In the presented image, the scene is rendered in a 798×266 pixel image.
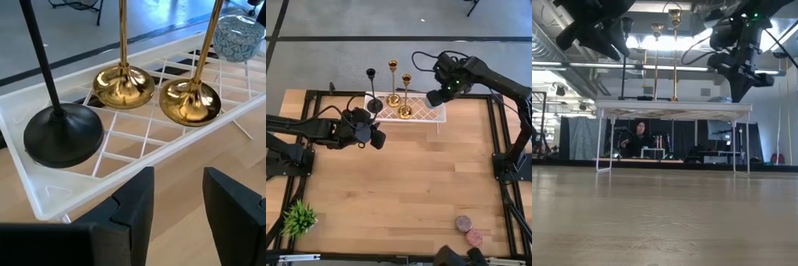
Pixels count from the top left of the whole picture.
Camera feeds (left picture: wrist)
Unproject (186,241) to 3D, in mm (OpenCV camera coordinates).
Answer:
(71, 143, 308)

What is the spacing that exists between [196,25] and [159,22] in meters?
0.36

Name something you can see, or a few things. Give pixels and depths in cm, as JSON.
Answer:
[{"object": "white lattice rack", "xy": [265, 82], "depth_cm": 28.0}, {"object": "matte black holder", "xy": [63, 134], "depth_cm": 20.5}]

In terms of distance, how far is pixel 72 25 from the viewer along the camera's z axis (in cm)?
214.9

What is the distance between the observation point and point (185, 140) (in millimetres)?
220

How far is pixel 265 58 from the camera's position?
0.31m

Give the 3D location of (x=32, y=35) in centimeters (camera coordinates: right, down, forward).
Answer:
(-6.0, -5.9, 15.1)

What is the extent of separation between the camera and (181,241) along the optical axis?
0.31 metres

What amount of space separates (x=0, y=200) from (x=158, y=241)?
22.1cm

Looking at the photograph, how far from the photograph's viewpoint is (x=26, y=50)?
190.7cm

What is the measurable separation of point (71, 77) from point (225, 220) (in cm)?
22.9

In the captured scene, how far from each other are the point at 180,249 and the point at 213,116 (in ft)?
0.59

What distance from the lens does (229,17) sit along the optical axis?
0.30 meters

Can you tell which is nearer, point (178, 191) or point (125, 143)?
point (178, 191)

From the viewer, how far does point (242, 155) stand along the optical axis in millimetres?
392

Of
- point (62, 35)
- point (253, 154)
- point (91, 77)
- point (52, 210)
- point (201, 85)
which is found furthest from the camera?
point (62, 35)

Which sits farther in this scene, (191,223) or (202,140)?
(202,140)

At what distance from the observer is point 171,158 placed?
38.7 cm
